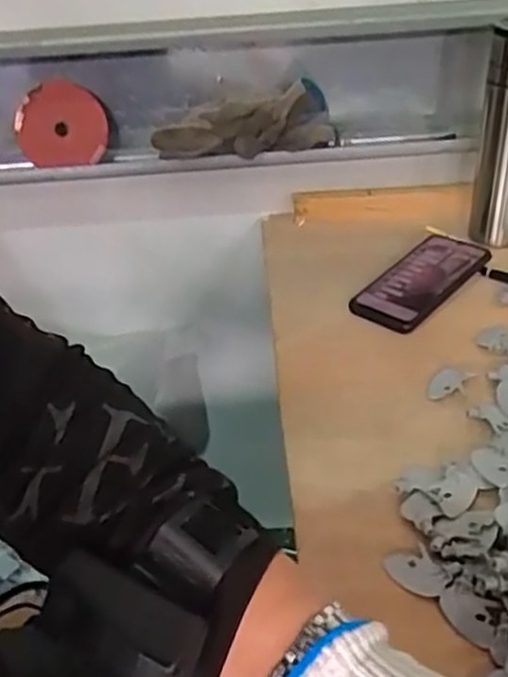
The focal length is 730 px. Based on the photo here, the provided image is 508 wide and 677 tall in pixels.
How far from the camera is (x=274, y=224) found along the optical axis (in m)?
0.907

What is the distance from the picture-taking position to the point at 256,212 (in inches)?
35.75

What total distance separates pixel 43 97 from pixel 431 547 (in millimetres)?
637

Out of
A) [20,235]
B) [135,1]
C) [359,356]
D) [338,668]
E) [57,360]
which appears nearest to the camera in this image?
[338,668]

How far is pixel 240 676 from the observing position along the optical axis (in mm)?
311

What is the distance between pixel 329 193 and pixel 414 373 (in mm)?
317

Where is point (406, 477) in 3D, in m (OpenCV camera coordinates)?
(0.114, 0.105, 0.545)

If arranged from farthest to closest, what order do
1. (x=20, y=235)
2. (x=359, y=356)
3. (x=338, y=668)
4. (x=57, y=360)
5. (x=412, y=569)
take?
(x=20, y=235) > (x=359, y=356) > (x=412, y=569) > (x=57, y=360) > (x=338, y=668)

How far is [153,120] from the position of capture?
0.849 meters

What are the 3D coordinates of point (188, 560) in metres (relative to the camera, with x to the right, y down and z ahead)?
(-0.029, 0.098, 0.324)

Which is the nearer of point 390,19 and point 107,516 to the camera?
point 107,516

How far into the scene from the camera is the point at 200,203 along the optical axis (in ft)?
2.958

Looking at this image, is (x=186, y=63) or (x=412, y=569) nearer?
(x=412, y=569)

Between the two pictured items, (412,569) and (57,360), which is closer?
(57,360)

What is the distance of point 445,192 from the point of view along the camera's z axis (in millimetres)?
893

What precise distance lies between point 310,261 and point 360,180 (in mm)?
135

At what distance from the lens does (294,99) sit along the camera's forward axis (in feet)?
2.640

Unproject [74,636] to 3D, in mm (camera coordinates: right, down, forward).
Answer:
(-74, 122, 301)

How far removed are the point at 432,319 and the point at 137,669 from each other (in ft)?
1.654

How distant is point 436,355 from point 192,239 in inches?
15.36

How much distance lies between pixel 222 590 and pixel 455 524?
0.249 m

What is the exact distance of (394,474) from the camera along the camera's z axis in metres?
0.561

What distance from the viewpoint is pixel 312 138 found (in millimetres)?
832
